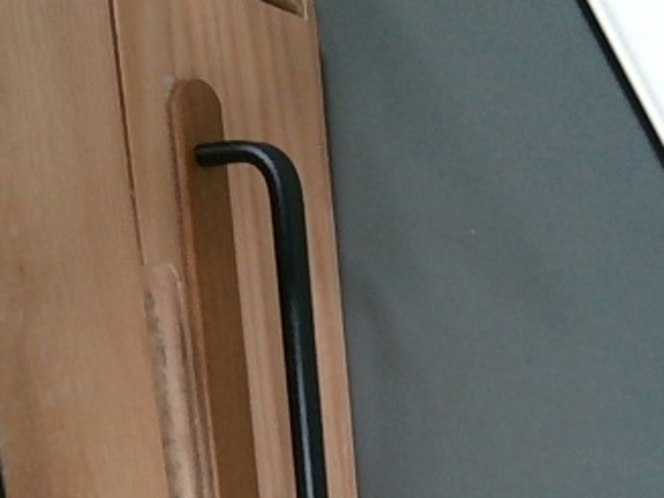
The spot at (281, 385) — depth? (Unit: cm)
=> It's 30.5 cm away.
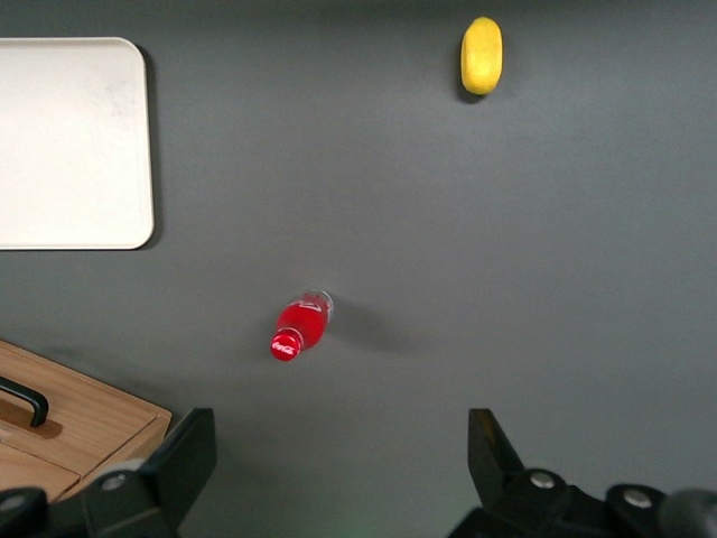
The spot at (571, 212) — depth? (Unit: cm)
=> It's 58.0 cm away.
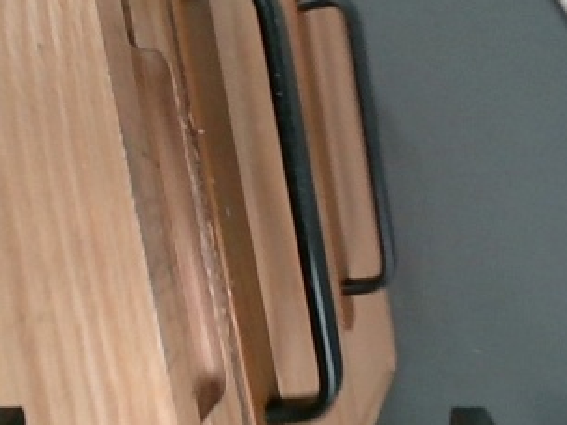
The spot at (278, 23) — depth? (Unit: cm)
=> It's 24.7 cm away.
